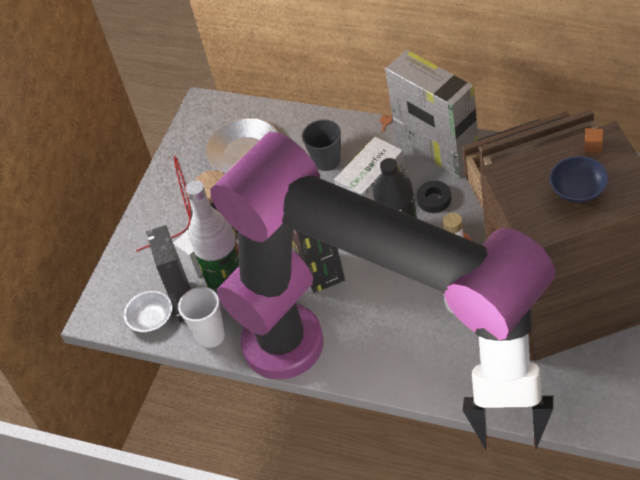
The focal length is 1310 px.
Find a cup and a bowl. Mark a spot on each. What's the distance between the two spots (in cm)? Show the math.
Cup: at (323, 143), depth ≈ 254.8 cm
Bowl: at (148, 311), depth ≈ 238.5 cm
Gap in the image plane ≈ 45.1 cm
Depth gap = 254.8 - 238.5 = 16.3 cm
Straight-line distance = sqrt(gap in the image plane^2 + depth gap^2) = sqrt(45.1^2 + 16.3^2) = 48.0 cm
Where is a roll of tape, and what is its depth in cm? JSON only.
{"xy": [437, 203], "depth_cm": 241.8}
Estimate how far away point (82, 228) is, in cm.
275.9
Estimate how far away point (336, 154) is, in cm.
250.1
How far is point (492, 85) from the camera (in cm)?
259.1
